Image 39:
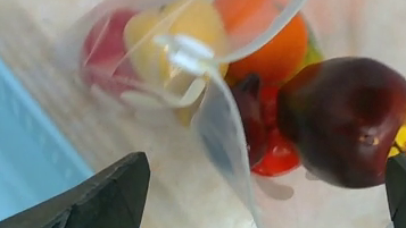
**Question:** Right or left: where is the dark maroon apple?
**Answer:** right

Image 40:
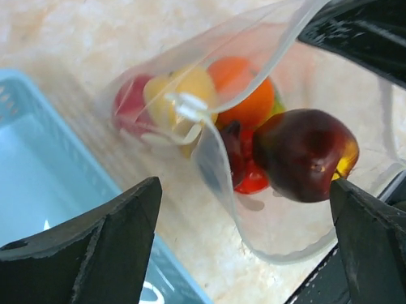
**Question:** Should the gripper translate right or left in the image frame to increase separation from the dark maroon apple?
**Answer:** left

